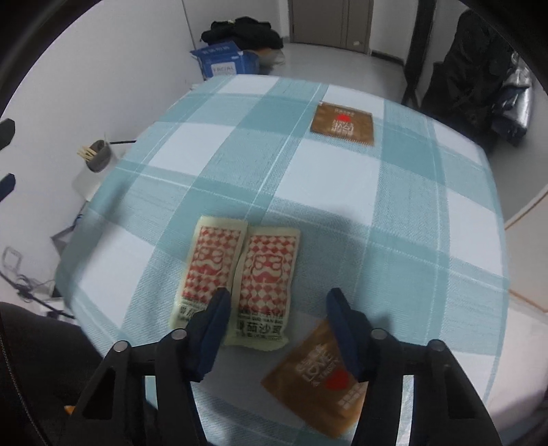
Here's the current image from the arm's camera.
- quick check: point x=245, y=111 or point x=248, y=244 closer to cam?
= point x=248, y=244
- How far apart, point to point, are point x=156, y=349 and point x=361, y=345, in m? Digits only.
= 0.081
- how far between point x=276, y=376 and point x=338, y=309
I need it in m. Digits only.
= 0.055
